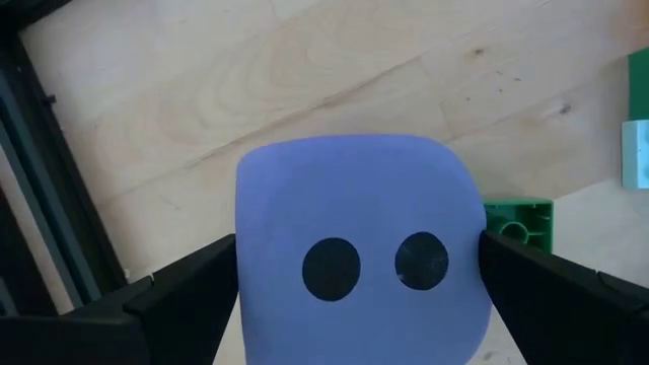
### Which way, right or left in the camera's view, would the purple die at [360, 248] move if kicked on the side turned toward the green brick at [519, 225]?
Left.

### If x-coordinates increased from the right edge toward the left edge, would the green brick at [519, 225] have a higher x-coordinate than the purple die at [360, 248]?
No.

